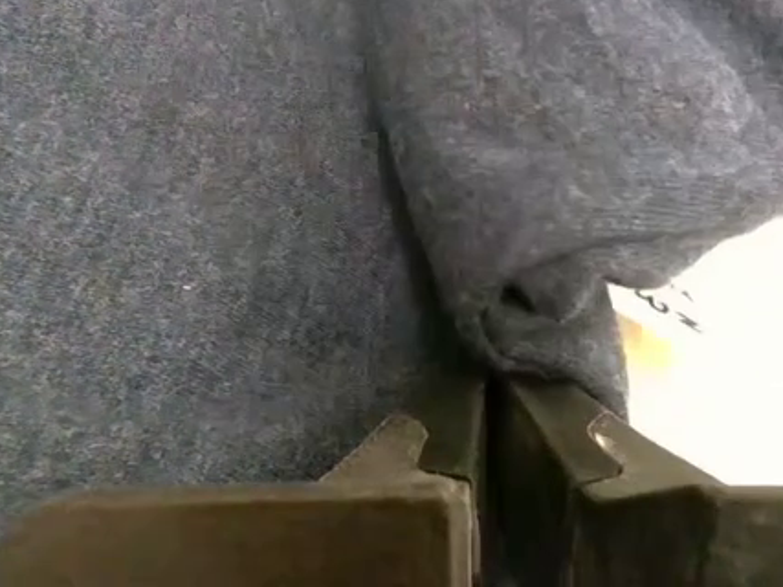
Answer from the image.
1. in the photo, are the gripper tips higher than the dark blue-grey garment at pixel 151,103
No
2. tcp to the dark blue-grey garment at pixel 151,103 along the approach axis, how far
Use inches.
0.3 inches
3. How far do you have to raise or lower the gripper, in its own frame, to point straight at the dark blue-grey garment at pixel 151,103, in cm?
Up 4.6 centimetres
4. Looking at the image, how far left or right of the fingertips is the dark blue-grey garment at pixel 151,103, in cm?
Left 5.7 centimetres
